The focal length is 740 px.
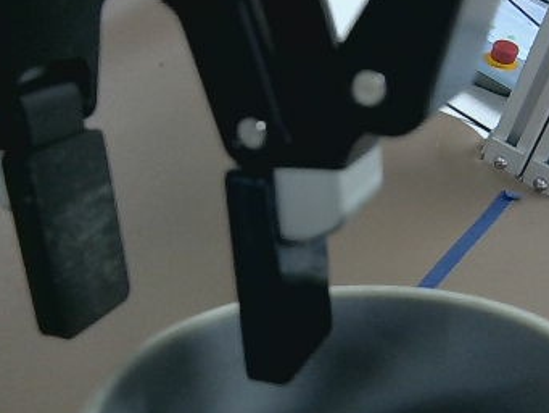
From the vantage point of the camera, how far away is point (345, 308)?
149 millimetres

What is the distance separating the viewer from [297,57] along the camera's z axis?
10.9cm

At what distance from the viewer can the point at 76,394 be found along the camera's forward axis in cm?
37.7

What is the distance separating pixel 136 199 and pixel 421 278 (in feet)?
0.623

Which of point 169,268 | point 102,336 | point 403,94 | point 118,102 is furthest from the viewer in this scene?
point 118,102

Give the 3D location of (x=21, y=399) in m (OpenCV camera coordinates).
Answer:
(-0.126, 0.096, 0.372)

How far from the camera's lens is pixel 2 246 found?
442 millimetres

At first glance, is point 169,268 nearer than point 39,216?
No

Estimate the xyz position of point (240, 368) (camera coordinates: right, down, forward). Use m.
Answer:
(-0.007, 0.033, 0.149)

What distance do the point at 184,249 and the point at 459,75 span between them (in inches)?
14.48

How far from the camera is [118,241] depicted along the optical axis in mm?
155

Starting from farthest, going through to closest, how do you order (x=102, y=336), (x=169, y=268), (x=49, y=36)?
1. (x=169, y=268)
2. (x=102, y=336)
3. (x=49, y=36)

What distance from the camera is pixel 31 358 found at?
390 mm

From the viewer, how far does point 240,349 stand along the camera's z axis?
0.487 feet

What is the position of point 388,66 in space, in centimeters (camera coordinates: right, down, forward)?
(1.5, -1.9, 10.0)

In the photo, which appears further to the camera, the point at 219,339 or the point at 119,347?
the point at 119,347

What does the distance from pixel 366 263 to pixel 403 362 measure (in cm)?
32.3

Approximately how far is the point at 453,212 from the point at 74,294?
1.324ft

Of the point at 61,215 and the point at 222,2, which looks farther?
the point at 61,215

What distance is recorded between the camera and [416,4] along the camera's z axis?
3.76 inches

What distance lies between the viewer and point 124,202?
48.3cm

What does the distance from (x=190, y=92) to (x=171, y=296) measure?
202 millimetres

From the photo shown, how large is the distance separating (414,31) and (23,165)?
0.244 feet
